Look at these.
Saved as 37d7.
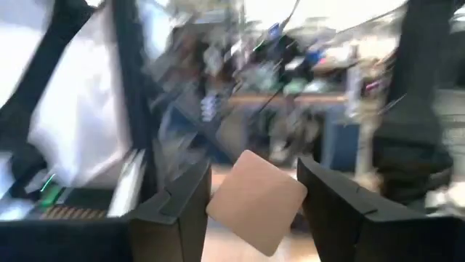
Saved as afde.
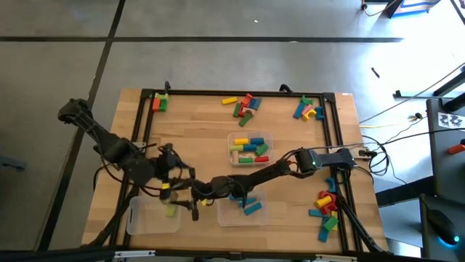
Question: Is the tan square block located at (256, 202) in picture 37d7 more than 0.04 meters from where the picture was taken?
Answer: Yes

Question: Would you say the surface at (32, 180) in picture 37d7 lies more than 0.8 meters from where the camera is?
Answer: No

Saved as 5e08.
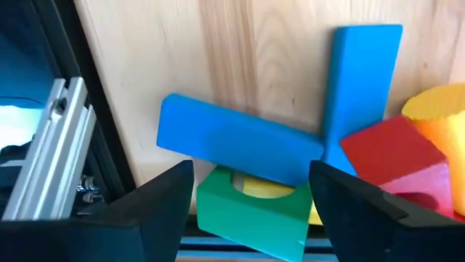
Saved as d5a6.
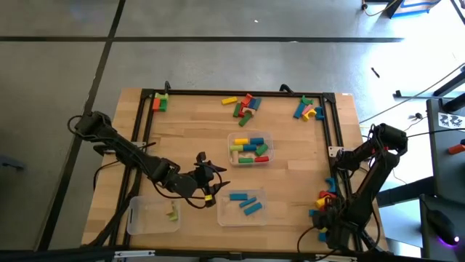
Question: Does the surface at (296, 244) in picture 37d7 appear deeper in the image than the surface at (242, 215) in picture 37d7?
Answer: Yes

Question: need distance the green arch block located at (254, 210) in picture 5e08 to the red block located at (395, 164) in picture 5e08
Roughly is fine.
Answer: Around 0.06 meters.

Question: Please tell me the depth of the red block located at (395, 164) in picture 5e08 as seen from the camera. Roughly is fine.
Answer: Maybe 0.09 meters.

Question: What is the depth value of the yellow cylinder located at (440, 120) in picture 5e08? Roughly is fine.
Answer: 0.10 meters, roughly.

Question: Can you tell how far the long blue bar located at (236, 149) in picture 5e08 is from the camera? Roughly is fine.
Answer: 0.13 meters.

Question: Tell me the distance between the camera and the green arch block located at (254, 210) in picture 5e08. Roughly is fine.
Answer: Its depth is about 0.12 meters.

